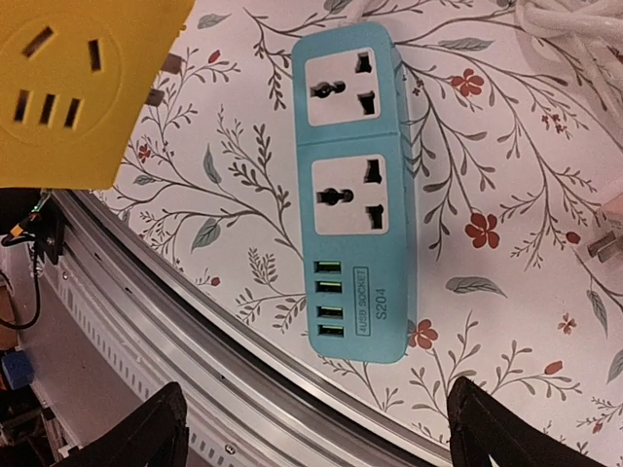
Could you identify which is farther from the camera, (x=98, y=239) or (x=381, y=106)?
(x=98, y=239)

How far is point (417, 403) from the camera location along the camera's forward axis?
0.169 meters

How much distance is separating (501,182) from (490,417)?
113 mm

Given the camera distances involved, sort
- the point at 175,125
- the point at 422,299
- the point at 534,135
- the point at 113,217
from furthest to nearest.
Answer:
the point at 113,217 > the point at 175,125 > the point at 422,299 > the point at 534,135

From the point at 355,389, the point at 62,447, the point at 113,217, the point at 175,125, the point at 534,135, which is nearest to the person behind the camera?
the point at 534,135

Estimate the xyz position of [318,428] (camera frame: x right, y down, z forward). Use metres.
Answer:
(0.004, 0.135, 0.201)

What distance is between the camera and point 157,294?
0.849 feet

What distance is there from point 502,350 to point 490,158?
3.91 inches

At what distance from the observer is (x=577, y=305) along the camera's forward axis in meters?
0.129

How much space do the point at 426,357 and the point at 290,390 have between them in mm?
100

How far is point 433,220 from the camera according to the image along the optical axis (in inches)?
6.19

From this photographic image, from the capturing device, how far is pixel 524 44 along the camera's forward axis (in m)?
0.125

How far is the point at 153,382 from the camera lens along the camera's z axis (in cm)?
26.8

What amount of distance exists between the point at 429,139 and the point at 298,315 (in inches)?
4.88

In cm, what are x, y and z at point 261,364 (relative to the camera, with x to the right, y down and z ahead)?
(-3.7, 9.4, 22.1)

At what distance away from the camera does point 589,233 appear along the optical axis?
12.4cm

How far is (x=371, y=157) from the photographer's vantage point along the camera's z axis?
0.449 ft

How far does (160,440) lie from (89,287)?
1.008ft

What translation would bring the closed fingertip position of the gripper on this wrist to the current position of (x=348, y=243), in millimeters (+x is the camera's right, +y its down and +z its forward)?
(15, -47, 52)

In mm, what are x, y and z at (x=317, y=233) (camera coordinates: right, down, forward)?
(2, 1, 151)

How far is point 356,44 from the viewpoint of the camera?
13.3 cm

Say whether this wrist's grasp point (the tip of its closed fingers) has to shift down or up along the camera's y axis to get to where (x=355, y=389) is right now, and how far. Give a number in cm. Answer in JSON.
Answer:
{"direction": "down", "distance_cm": 4.3}

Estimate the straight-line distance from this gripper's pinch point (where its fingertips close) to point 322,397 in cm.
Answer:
11.7

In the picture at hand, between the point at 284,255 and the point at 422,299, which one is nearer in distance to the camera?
the point at 422,299

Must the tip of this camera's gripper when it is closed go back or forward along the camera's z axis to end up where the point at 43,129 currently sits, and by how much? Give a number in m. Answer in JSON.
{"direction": "back", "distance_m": 0.039}

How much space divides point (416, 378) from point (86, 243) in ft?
1.105

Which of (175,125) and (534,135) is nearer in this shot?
(534,135)
